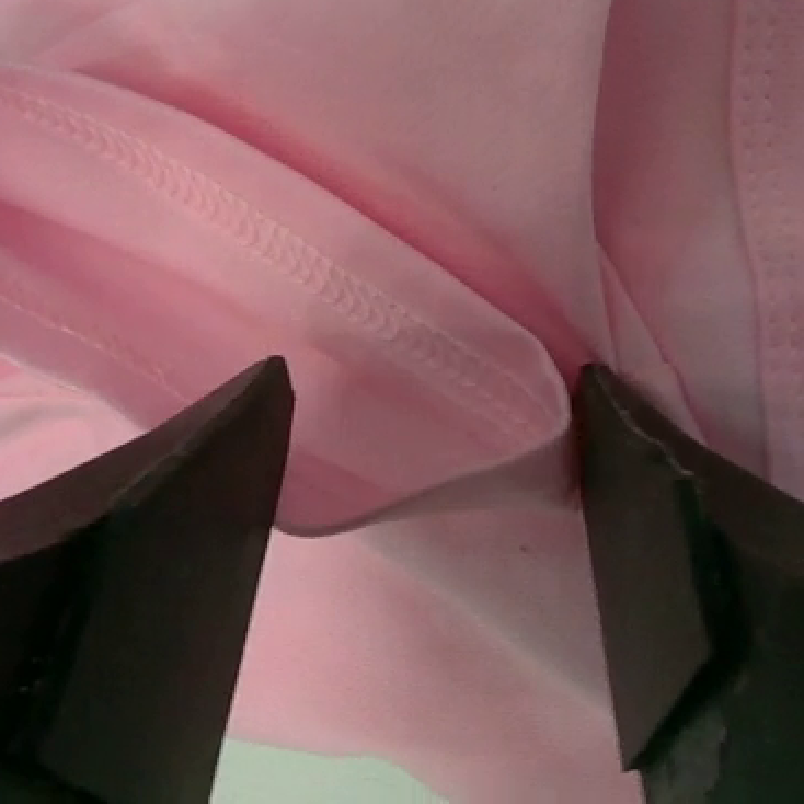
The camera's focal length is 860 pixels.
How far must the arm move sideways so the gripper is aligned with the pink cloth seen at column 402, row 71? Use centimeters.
0.4 centimeters left
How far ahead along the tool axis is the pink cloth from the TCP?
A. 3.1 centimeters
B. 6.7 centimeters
A
